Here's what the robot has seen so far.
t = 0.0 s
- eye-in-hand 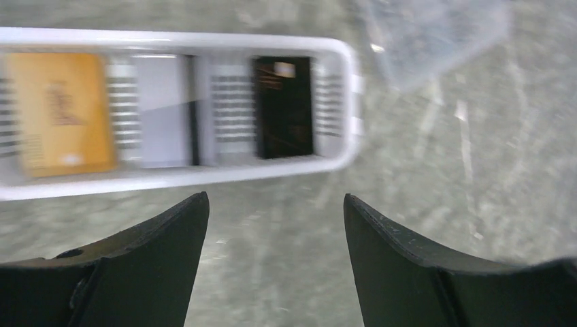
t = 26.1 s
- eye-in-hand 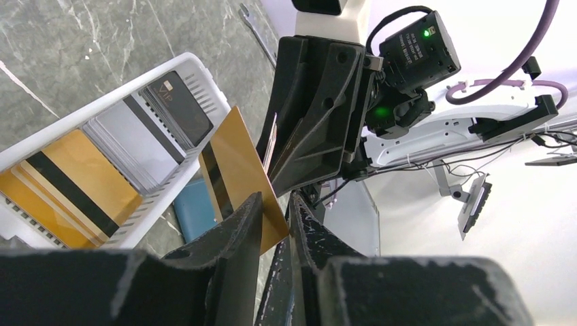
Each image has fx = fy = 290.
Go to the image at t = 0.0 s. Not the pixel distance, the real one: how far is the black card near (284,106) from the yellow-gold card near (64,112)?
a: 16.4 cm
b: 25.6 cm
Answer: a
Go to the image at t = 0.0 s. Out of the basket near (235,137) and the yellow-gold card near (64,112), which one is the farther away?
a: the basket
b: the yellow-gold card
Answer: a
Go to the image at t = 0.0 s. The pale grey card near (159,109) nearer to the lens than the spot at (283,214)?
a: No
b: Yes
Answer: b
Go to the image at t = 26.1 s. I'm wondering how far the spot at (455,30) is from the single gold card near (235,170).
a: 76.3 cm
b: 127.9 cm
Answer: a
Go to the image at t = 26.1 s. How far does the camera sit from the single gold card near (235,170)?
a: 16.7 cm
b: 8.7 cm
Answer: a
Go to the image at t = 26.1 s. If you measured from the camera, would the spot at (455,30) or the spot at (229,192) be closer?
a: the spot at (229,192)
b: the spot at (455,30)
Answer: a
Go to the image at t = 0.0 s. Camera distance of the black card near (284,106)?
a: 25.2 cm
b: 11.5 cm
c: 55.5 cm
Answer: a
